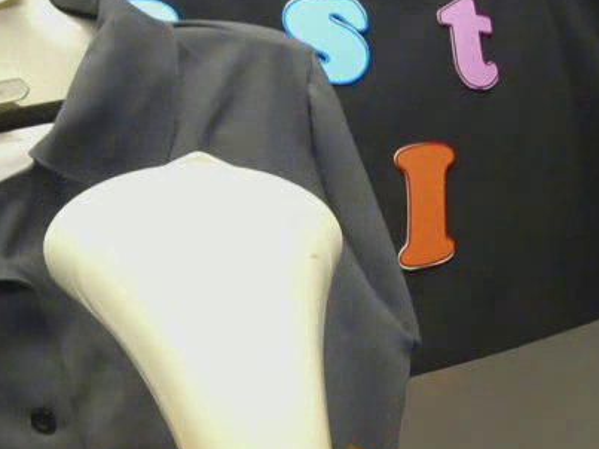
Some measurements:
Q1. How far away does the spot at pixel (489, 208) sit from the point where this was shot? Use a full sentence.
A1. The photo places the spot at pixel (489, 208) at a depth of 124 centimetres.

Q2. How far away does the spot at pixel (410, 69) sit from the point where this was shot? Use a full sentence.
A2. The photo places the spot at pixel (410, 69) at a depth of 113 centimetres.

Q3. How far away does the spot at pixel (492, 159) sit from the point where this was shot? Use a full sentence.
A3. The photo places the spot at pixel (492, 159) at a depth of 124 centimetres.

